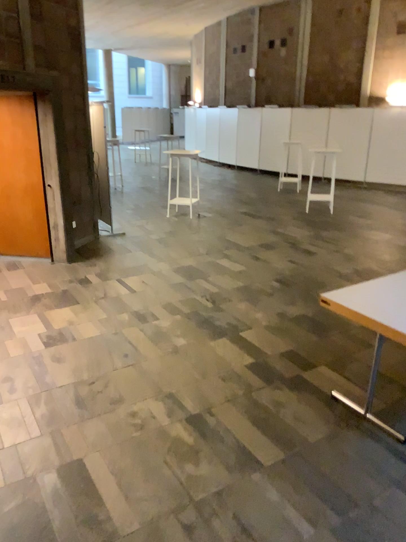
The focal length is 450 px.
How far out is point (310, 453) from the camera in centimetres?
262

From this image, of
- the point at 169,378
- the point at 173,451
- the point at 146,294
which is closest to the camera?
the point at 173,451

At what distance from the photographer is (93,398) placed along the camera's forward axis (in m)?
3.09

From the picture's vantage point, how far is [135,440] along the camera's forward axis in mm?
2699

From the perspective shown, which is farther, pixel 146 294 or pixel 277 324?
pixel 146 294

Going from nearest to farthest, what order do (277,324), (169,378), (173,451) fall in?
1. (173,451)
2. (169,378)
3. (277,324)

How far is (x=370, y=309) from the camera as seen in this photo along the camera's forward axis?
2.78m

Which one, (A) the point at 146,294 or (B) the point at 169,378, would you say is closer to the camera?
(B) the point at 169,378

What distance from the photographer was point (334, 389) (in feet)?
10.5

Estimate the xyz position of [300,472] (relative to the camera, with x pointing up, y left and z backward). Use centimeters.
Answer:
(-114, -54, -248)

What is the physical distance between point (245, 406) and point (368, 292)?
1137mm

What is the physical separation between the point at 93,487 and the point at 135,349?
1451 mm

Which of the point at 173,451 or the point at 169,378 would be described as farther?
the point at 169,378

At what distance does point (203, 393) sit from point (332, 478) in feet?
3.39

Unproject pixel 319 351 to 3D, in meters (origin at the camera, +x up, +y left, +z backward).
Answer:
(-0.72, -0.97, -3.72)

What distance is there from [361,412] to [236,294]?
212 cm

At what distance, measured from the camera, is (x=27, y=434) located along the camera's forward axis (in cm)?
275

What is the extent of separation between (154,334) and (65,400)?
1.09 metres

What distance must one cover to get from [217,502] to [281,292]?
289 centimetres

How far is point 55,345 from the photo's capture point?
377 centimetres

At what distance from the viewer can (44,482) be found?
238 cm

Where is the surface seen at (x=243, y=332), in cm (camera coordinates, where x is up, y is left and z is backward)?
(-61, -37, -404)

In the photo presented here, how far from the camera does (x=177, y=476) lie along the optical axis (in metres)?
2.44
